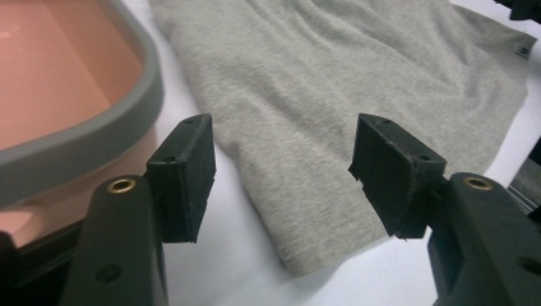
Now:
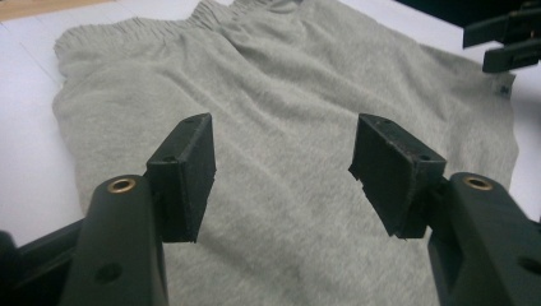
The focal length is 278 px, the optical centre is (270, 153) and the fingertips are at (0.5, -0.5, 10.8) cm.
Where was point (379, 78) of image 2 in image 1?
[412, 23]
